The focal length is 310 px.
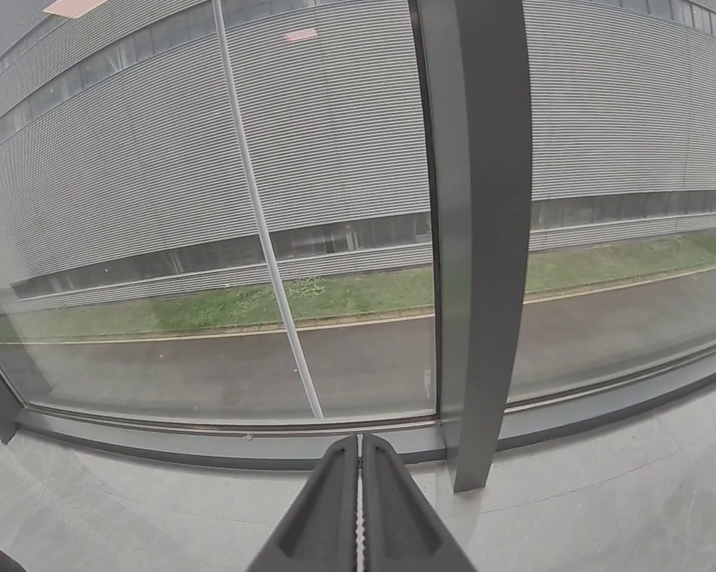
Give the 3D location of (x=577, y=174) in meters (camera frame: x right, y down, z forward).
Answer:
(0.352, -0.174, 0.422)

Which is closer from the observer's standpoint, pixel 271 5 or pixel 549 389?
pixel 271 5

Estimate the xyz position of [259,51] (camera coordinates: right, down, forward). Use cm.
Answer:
(-13.8, -32.5, 35.9)

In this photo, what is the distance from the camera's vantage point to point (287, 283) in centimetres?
52.4

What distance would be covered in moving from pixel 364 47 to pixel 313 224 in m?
0.269

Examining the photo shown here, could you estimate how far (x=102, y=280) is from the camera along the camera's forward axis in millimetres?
528

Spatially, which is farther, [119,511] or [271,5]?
[119,511]

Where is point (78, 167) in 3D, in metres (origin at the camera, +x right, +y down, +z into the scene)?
(-0.504, -0.208, 0.423)

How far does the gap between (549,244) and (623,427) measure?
1.604 ft

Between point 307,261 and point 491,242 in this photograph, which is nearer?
point 491,242

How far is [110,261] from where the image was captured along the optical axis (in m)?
0.508

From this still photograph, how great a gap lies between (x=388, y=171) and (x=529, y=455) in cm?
62.7

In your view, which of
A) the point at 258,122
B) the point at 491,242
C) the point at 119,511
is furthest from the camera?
the point at 119,511

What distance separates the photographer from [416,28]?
330 millimetres

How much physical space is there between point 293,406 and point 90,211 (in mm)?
570

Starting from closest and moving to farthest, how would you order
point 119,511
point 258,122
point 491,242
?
point 491,242
point 258,122
point 119,511

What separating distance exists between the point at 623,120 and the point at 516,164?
1.127ft

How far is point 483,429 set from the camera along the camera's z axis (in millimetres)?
438

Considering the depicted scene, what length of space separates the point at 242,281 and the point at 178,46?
15.44 inches

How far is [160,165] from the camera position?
42.9cm

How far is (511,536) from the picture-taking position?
439 mm

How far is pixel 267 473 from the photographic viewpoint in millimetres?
626

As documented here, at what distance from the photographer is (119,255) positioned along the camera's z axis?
0.502 meters
